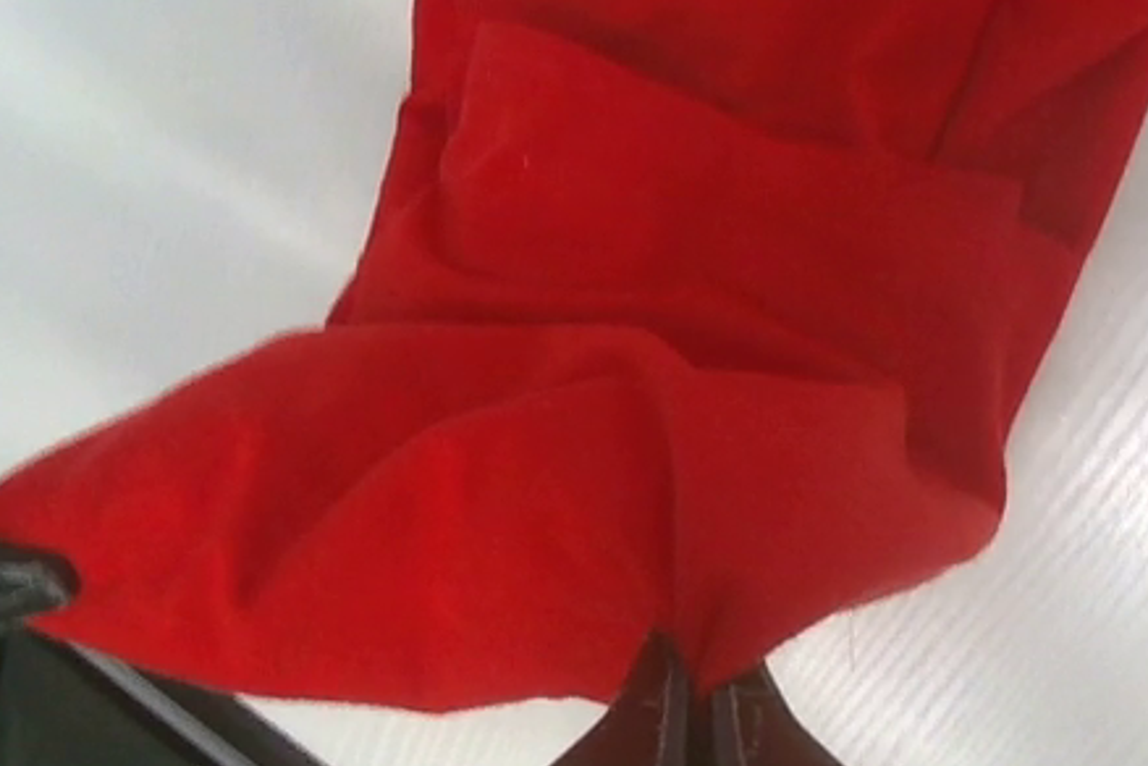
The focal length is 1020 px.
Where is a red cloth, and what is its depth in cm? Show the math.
Location: (771, 116)
Edge pixels: (414, 49), (1000, 457)
Span in the image = √((1000 − 414)² + (457 − 49)²) = 714 px
Real span ≈ 19.7 cm
Distance from the camera = focal length × real span / span in the image = 1020 × 19.7 / 714 = 28.1 cm
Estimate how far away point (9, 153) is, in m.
0.329
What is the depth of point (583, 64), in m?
0.267
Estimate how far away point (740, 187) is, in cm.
26.6
